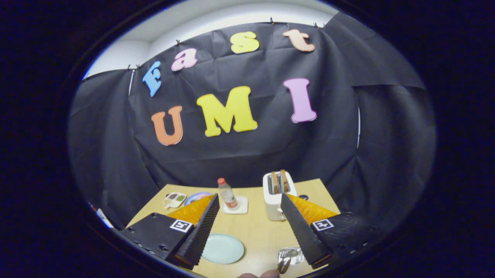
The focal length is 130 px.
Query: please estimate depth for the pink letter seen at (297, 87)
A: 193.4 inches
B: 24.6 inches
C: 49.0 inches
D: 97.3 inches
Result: B: 24.6 inches
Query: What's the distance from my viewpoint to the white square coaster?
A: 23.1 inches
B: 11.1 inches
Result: A: 23.1 inches
